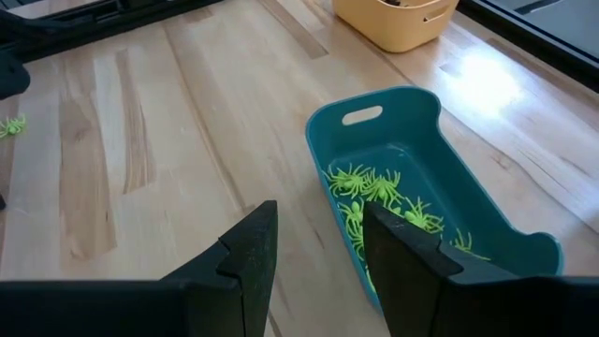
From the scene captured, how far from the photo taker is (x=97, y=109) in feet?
1.096

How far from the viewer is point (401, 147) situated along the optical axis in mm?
260

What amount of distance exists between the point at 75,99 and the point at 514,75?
0.482 metres

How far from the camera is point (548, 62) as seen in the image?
0.317 meters

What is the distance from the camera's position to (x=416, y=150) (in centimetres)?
25.3

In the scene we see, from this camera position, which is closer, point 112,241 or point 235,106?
point 112,241

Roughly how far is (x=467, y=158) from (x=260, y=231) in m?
0.237

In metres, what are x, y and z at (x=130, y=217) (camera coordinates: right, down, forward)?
(-0.138, 0.043, 0.250)

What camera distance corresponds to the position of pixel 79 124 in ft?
1.056

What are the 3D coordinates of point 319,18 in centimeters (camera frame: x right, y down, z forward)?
(2.9, -19.7, 40.5)

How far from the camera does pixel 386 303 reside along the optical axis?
86mm

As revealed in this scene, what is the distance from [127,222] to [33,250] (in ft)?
0.245

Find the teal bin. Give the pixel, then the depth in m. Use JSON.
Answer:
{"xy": [426, 116], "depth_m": 0.233}

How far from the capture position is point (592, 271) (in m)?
0.198

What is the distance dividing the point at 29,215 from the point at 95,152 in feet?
0.247

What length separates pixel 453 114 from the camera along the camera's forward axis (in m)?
0.288

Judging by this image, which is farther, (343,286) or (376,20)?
(376,20)

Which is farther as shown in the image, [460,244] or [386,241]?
[460,244]
